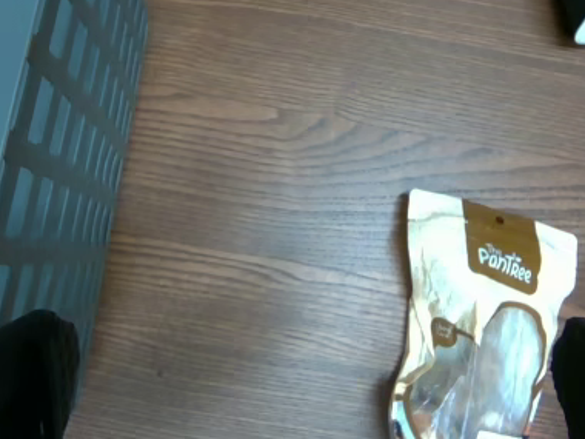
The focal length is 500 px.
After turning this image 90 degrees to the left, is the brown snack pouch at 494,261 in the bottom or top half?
top
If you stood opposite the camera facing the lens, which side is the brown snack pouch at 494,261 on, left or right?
left
